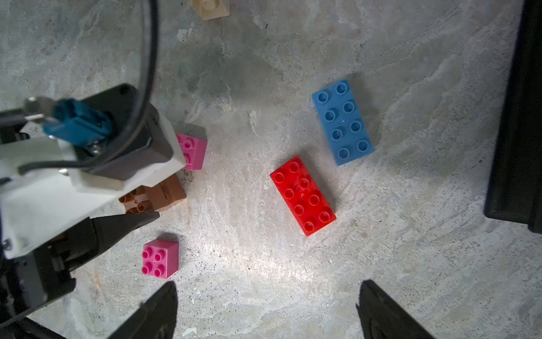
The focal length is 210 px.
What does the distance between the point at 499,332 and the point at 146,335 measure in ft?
0.898

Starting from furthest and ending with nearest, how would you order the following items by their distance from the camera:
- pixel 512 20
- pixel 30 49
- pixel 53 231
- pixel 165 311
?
pixel 30 49 → pixel 512 20 → pixel 53 231 → pixel 165 311

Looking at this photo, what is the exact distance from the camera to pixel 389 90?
18.9 centimetres

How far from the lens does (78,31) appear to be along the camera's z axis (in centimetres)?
24.8

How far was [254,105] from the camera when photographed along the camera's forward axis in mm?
212

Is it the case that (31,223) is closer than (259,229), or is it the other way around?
(31,223)

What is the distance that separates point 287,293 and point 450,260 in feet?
0.486

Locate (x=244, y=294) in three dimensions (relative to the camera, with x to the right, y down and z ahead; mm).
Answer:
(-28, 125, 226)

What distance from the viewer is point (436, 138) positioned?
0.600 feet

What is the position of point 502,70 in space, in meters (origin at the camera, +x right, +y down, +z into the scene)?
(0.180, -0.072, 0.169)

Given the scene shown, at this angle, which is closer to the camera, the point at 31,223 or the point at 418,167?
the point at 31,223

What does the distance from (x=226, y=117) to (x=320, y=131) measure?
96mm

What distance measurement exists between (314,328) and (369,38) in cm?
26.1

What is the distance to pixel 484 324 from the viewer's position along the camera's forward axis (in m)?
0.186

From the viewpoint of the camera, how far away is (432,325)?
193 millimetres

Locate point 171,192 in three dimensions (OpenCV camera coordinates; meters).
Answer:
(-0.104, 0.023, 0.219)

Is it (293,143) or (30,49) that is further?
(30,49)

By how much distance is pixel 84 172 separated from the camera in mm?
95

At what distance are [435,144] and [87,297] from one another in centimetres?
43.0

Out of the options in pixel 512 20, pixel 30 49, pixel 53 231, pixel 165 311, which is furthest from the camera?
pixel 30 49

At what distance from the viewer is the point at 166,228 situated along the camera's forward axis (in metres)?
0.241

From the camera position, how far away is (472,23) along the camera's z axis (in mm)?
173

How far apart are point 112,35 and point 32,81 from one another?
13.6cm
